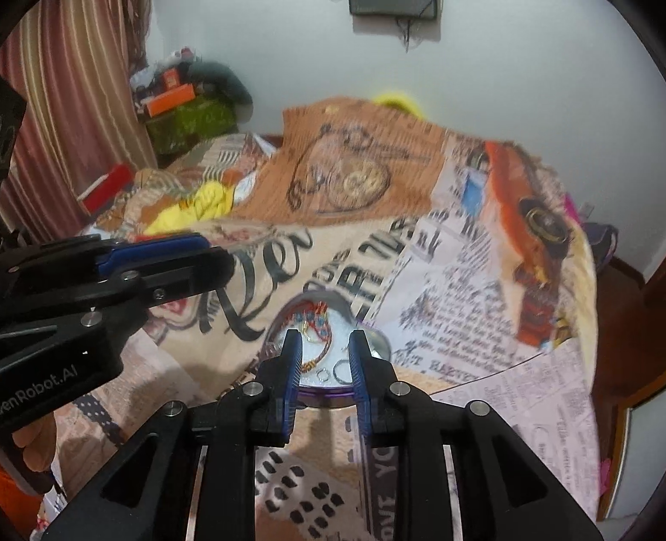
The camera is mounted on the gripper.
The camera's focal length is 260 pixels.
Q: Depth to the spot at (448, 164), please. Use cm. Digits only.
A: 47.5
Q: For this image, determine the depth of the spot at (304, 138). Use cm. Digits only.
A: 53.8
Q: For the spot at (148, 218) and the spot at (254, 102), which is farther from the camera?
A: spot at (254, 102)
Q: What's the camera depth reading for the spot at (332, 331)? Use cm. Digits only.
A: 21.4
